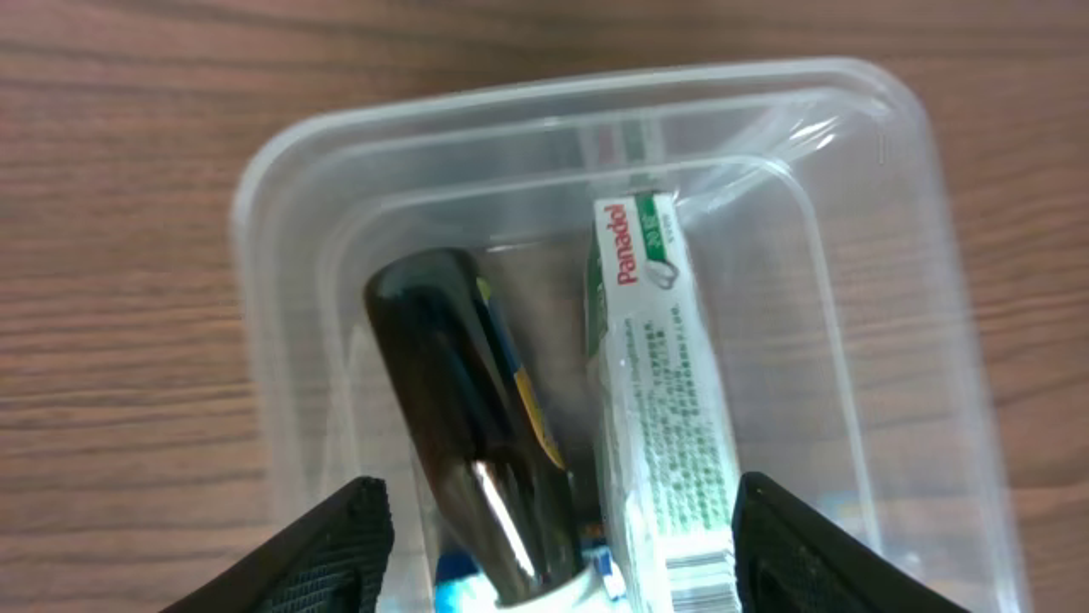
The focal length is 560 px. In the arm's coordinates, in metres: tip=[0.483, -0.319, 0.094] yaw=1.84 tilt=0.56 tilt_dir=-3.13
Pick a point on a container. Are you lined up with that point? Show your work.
Container: pixel (878, 307)
Spot straight below the gripper: (518, 459)
Gap right in the picture: about 0.148 m
Gap up in the picture: about 0.045 m
Picture right, in the arm's axes = (cos(yaw), sin(yaw)) = (cos(1.84), sin(1.84)) = (-0.266, 0.964)
Picture up, in the arm's axes = (-sin(yaw), cos(yaw)) = (-0.964, -0.266)
Move = gap right * picture right + gap up * picture up = 0.148 * (-0.266, 0.964) + 0.045 * (-0.964, -0.266) = (-0.083, 0.131) m
New position = tip + move = (0.483, -0.319) + (-0.083, 0.131) = (0.400, -0.188) m
Distance to move = sqrt((-0.083)^2 + 0.131^2) = 0.155 m
Lined up (within 0.02 m)? 0.155 >= 0.02, so no
